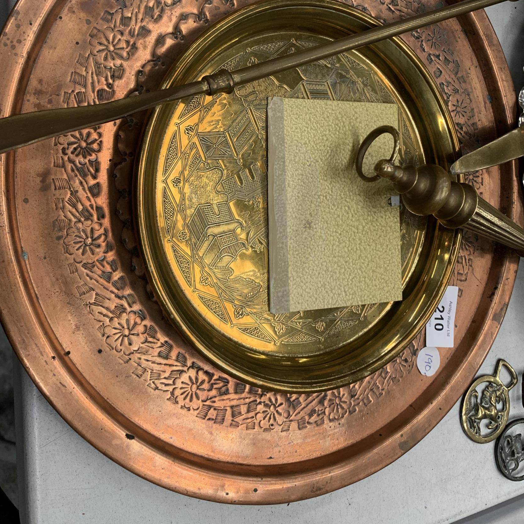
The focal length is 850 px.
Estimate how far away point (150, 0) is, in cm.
64.6
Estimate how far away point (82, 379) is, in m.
0.620
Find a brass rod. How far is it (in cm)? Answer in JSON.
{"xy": [377, 33], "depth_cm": 66.4}
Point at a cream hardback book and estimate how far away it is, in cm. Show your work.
Position in the image: (329, 208)
Opposite edges: (321, 100), (335, 307)
Apparent size = sqrt((335 - 321)^2 + (307 - 100)^2) = 207 px
Physical size: about 16.6 cm
Distance = focal length * physical size / apparent size = 850 * 16.6 / 207 = 68.2 cm
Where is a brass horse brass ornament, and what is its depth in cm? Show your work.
Position in the image: (487, 404)
Opposite edges: (473, 440), (504, 360)
Apparent size = sqrt((504 - 473)^2 + (440 - 360)^2) = 86 px
Physical size: about 8.3 cm
Distance = focal length * physical size / apparent size = 850 * 8.3 / 86 = 82.0 cm
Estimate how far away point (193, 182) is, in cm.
65.1
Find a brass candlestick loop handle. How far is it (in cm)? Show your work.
Position in the image: (367, 147)
Opposite edges: (357, 175), (393, 127)
Apparent size = sqrt((393 - 357)^2 + (175 - 127)^2) = 60 px
Physical size: about 4.8 cm
Distance = focal length * physical size / apparent size = 850 * 4.8 / 60 = 68.0 cm
